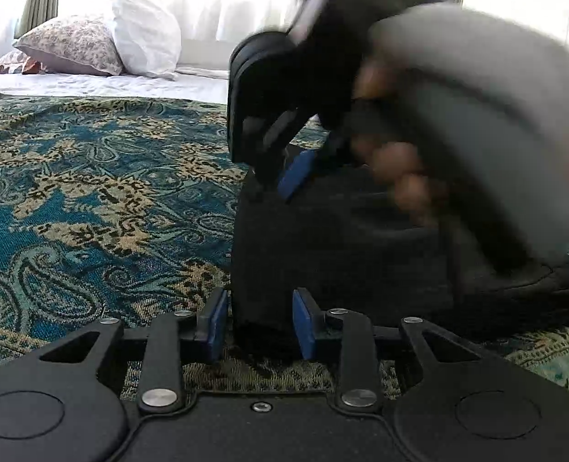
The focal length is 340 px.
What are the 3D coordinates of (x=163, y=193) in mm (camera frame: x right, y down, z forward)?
(-97, -30, 262)

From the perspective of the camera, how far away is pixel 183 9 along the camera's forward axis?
1.407 meters

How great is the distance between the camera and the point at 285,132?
0.182 meters

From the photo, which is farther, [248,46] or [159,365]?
[248,46]

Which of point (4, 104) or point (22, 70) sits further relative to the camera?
point (22, 70)

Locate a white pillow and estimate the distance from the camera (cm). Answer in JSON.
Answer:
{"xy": [145, 34], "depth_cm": 90.9}

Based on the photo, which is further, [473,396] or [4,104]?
[4,104]

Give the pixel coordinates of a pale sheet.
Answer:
[104,85]

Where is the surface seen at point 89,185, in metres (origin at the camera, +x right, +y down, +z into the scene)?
(-0.159, -0.036, 0.245)

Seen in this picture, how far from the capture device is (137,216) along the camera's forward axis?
0.730 ft

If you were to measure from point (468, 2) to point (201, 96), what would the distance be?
164.0 centimetres

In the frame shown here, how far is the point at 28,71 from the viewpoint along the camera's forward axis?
886 mm

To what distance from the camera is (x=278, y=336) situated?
0.482 feet

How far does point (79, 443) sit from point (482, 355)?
9.1cm

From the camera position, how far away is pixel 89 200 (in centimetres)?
22.6

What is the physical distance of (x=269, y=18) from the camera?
4.916 feet

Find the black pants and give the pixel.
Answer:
(336, 244)

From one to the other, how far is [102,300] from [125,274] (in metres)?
0.024

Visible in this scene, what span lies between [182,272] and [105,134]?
10.99 inches

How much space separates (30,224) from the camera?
0.597 feet
